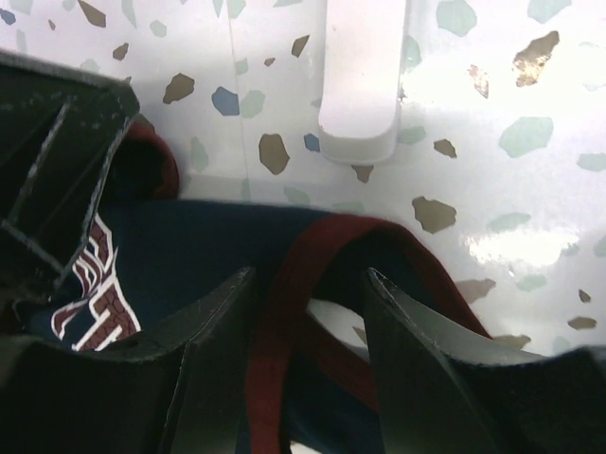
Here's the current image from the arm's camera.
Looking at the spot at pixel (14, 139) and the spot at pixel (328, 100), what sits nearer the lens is the spot at pixel (14, 139).
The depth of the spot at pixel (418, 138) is 0.157 m.
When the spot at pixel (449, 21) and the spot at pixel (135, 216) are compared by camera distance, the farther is the spot at pixel (135, 216).
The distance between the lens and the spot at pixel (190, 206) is 0.165 m.
